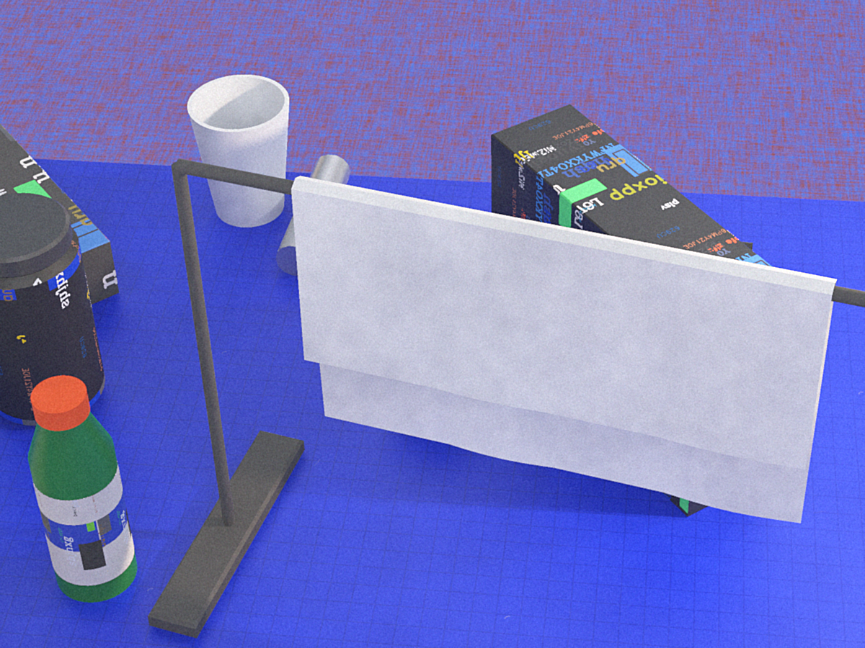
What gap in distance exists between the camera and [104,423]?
1.19 meters

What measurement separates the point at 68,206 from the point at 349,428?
0.27m

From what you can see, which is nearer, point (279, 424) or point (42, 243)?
point (42, 243)

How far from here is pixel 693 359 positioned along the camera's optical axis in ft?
2.91

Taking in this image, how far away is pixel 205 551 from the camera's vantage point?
1.09 meters

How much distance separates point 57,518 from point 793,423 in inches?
16.21

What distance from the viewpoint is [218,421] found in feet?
3.43

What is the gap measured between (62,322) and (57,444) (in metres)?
0.15

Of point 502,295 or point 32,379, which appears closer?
point 502,295

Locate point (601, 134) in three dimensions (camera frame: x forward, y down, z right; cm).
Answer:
(114.5, -11.8, 10.5)

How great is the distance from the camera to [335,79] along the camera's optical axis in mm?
2793

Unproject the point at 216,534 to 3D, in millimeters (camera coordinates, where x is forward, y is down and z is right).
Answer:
(1097, 125, -128)

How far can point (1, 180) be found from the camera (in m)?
1.31

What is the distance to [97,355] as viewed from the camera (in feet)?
3.90

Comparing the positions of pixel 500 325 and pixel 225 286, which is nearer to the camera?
pixel 500 325

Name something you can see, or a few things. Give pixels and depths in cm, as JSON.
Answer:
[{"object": "cup", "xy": [242, 145], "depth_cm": 128.4}]

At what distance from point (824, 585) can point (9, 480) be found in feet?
1.64

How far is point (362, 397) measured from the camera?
1.01 m
